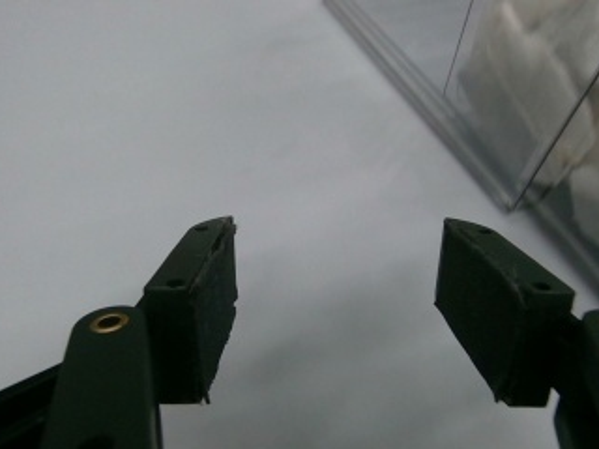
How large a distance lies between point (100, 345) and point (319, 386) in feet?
0.241

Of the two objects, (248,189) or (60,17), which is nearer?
(248,189)

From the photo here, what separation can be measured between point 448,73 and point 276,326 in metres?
0.154

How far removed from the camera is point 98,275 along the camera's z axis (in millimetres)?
141

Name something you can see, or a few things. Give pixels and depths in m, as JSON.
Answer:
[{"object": "box wall", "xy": [536, 92], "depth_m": 0.128}]

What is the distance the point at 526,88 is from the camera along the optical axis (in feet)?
0.430

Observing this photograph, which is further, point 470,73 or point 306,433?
point 470,73

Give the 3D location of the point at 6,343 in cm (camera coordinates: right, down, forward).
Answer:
(-9.3, 3.8, 12.7)

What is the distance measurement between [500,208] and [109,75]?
200mm

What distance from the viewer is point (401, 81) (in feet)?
0.664

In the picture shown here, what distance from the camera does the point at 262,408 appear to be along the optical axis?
0.115 m

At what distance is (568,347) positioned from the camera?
67 millimetres

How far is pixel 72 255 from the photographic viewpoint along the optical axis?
0.146 metres

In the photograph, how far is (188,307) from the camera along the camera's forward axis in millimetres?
68

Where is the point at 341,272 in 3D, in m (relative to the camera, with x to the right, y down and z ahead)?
(0.014, 0.016, 0.140)

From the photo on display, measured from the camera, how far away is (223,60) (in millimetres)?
218

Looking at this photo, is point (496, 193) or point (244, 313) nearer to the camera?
point (244, 313)

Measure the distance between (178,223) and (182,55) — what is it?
11.7 cm
